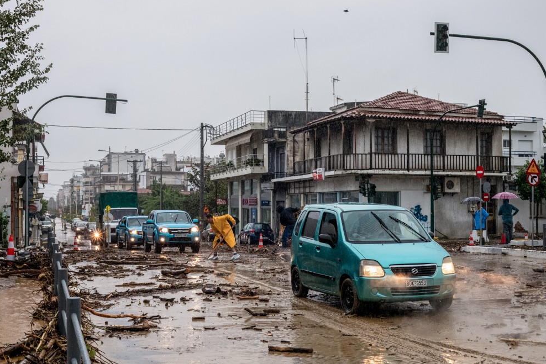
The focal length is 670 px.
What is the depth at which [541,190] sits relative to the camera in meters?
48.7

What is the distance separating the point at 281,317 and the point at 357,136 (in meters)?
31.8

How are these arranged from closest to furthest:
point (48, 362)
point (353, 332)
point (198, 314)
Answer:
point (48, 362) → point (353, 332) → point (198, 314)

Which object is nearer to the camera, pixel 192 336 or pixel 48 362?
pixel 48 362

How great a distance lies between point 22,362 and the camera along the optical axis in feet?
20.3

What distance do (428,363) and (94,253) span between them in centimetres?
2229

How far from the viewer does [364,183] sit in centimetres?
3621

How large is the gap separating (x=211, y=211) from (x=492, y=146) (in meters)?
33.5

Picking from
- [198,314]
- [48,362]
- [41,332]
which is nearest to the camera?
[48,362]

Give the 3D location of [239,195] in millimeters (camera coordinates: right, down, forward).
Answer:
(-3022, 1179, 59849)

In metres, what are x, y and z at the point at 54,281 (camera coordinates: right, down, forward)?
(-3.06, 1.39, 9.42)

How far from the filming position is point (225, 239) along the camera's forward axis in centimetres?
2225

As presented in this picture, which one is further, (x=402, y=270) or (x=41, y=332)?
(x=402, y=270)

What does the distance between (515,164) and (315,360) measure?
6749 centimetres

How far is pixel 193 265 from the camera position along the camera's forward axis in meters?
19.8

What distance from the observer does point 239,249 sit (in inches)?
1170

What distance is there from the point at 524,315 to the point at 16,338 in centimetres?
690

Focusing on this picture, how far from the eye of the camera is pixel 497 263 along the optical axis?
19239mm

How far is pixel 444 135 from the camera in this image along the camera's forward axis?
4186 cm

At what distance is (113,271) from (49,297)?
29.5 feet

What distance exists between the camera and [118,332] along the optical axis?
349 inches

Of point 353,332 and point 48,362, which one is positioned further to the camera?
point 353,332

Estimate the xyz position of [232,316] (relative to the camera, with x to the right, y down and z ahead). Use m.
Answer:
(-0.61, 2.02, 10.08)
